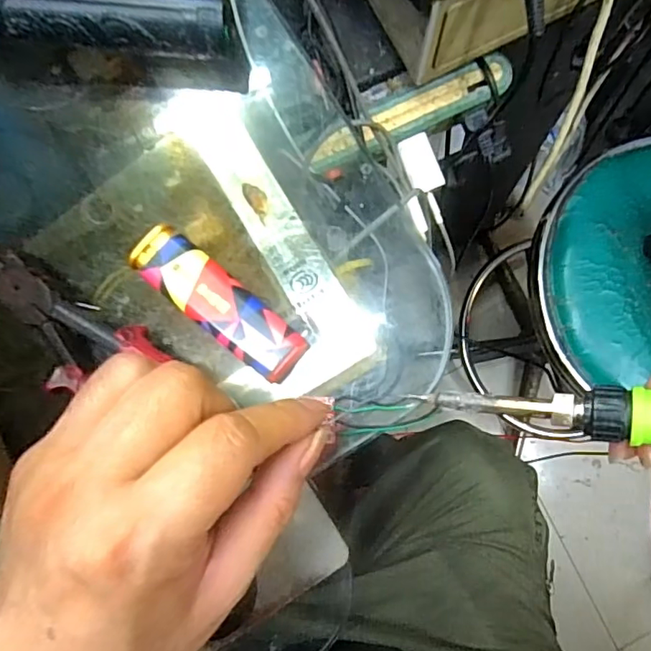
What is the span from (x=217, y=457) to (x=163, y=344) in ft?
0.30

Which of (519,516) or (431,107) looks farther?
(519,516)

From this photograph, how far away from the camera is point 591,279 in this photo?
49.8 centimetres

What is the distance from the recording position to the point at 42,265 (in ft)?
0.84

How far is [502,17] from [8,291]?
0.33 meters

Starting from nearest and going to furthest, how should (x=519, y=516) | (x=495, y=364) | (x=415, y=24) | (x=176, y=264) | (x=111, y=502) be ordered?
(x=111, y=502) < (x=176, y=264) < (x=415, y=24) < (x=519, y=516) < (x=495, y=364)

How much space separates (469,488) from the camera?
469 mm

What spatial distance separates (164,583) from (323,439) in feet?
0.23

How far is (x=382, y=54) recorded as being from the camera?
0.42 metres

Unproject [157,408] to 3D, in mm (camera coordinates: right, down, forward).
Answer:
(-52, 27, 179)

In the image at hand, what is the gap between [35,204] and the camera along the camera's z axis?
331mm

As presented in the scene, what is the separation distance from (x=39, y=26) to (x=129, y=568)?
222 millimetres

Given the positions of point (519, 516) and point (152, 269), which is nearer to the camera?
point (152, 269)

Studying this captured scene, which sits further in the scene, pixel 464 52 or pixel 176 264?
pixel 464 52

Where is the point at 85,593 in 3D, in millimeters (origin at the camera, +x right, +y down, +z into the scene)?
(-68, 77, 161)

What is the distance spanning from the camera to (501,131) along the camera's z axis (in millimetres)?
438

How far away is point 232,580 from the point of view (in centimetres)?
19.4

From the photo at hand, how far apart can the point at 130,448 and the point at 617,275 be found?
1.549 feet

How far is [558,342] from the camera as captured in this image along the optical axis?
50.1 cm

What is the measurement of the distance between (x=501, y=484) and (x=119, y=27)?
1.398ft

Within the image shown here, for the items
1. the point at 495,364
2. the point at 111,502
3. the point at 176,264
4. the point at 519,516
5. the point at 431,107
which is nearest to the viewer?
the point at 111,502

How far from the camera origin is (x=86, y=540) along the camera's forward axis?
0.16m

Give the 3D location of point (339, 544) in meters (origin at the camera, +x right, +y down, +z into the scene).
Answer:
(0.010, 0.145, 0.348)
